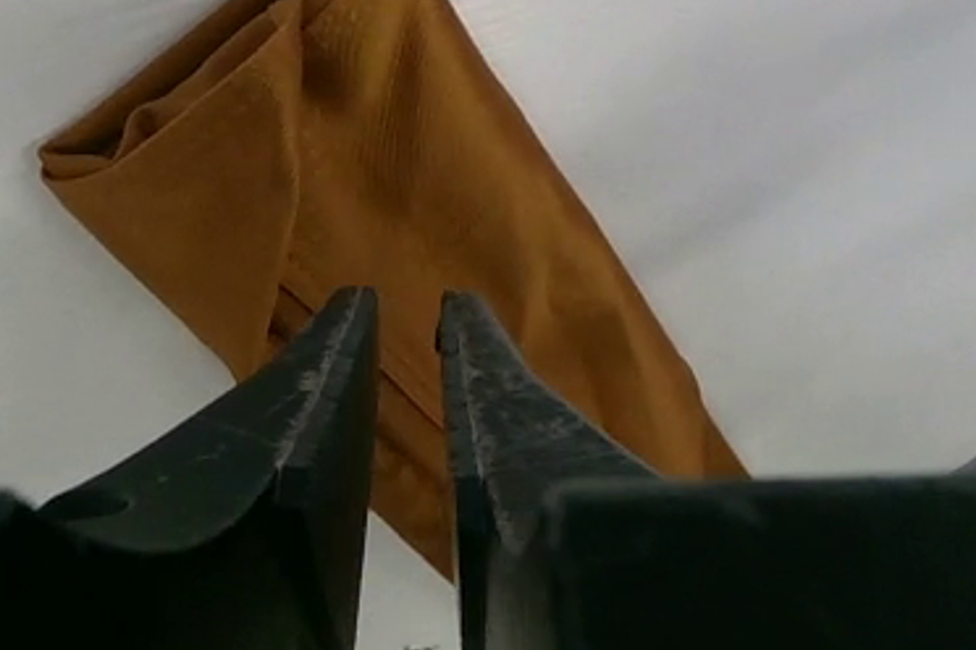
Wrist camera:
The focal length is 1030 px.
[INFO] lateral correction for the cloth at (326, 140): Left.
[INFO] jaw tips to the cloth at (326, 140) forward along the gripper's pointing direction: 6.4 centimeters.
